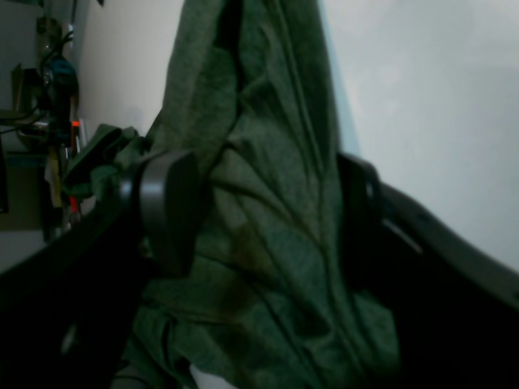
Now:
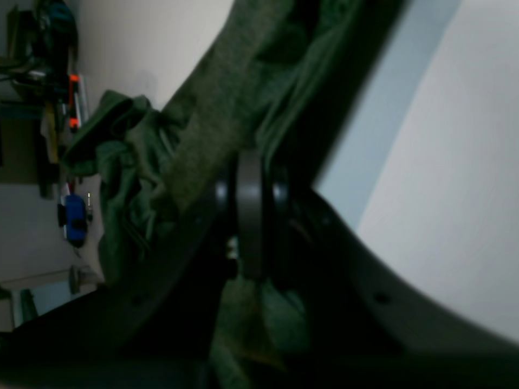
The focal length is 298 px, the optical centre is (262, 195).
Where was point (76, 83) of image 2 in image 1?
[77, 127]
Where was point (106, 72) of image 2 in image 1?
[101, 112]
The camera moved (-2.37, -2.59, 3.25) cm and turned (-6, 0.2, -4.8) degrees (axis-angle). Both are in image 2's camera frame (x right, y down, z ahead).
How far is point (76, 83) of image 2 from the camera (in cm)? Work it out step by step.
Match in image 1: (77, 127)
Lens distortion: small
Corrected for the turn = (77, 127) rotated by (6, -0.2, 4.8) degrees = (77, 77)
Disparity in y = 77 − 83 = -6 px, too small to triangulate
Estimated depth ≈ 65.1 cm
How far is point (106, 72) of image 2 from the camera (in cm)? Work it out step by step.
Match in image 1: (101, 112)
Lens distortion: small
Corrected for the turn = (101, 112) rotated by (6, -0.2, 4.8) degrees = (103, 63)
Disparity in y = 63 − 72 = -9 px, too small to triangulate
Estimated depth ≈ 40.4 cm
